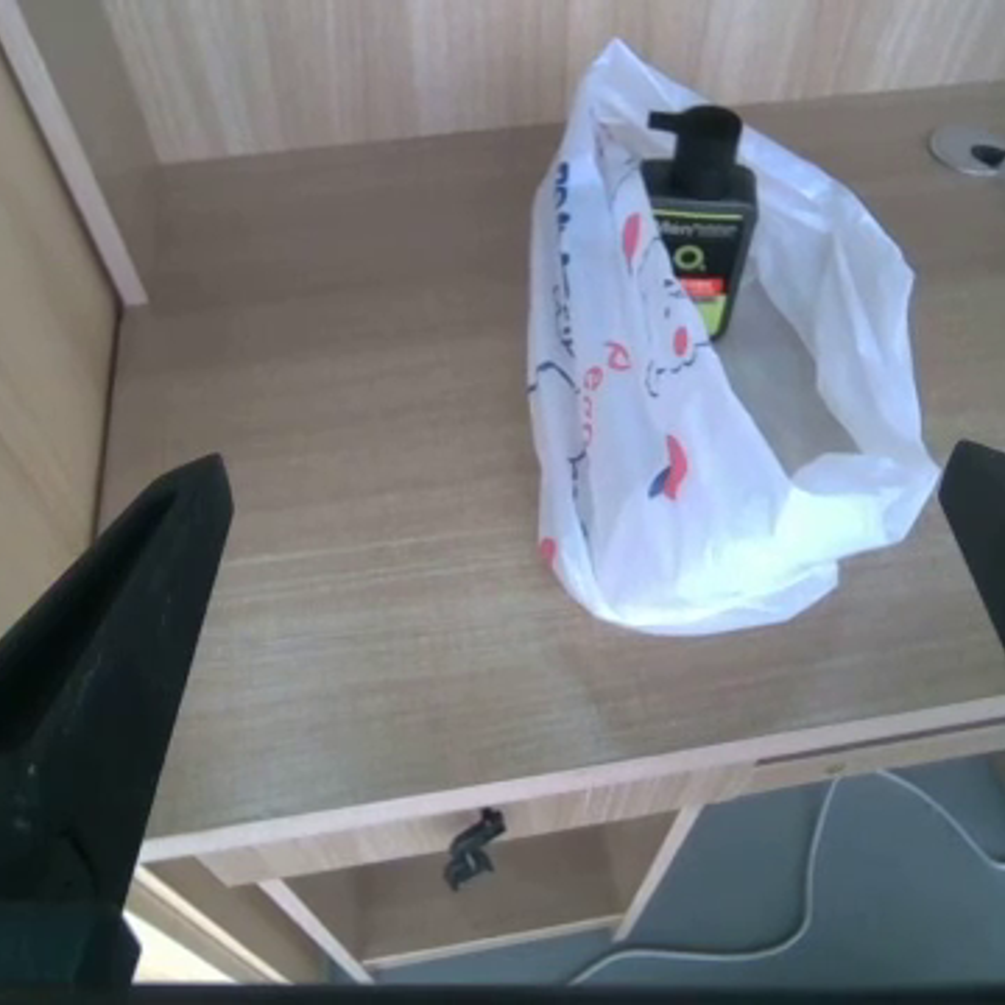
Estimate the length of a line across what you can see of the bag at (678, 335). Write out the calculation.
Real size ≈ 20.1 cm
Opposite edges: (528, 347), (906, 319)
Size in the image = √((906 - 528)² + (347 - 319)²) = 379 px
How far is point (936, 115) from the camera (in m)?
0.649
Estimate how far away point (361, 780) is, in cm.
38.9
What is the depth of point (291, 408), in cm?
50.6
